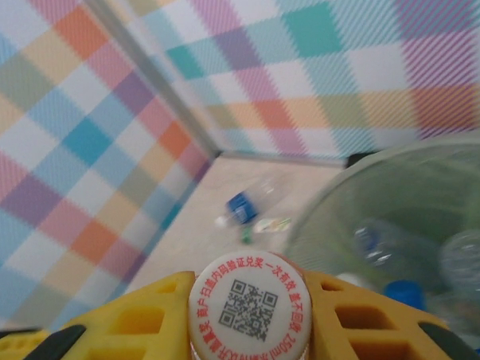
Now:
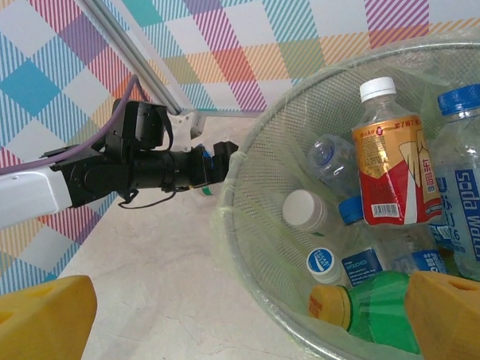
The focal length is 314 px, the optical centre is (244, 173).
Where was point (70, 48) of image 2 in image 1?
[122, 102]
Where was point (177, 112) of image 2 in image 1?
[217, 154]
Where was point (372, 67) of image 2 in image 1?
[419, 157]
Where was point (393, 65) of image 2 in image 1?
[441, 156]
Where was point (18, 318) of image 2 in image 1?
on the gripper
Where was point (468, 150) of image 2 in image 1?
out of view
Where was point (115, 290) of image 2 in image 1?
hidden
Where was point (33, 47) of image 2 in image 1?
[91, 105]
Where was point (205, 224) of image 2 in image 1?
hidden
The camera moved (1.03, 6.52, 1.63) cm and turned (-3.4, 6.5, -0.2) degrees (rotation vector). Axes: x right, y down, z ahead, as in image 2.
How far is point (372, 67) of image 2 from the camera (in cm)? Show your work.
Match in image 1: (419, 157)
Lens distortion: small
Corrected for the turn = (419, 157) rotated by (3.4, -6.5, 0.2) degrees = (376, 140)
Disparity in y = 140 − 67 = 73 px
Pixels from centre = 140 − 173 = -33 px
Depth = (focal length × move down − pixels from centre × move ahead) / disparity = (314 × 6.52 − (-33) × 1.63) / 73 = (2047.28 − (-53.79)) / 73 = 2101.07 / 73 = 28.8 cm
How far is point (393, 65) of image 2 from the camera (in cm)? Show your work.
Match in image 1: (441, 156)
Lens distortion: small
Corrected for the turn = (441, 156) rotated by (3.4, -6.5, 0.2) degrees = (395, 139)
Disparity in y = 139 − 65 = 74 px
Pixels from centre = 139 − 173 = -34 px
Depth = (focal length × move down − pixels from centre × move ahead) / disparity = (314 × 6.52 − (-34) × 1.63) / 74 = (2047.28 − (-55.42)) / 74 = 2102.7 / 74 = 28.4 cm
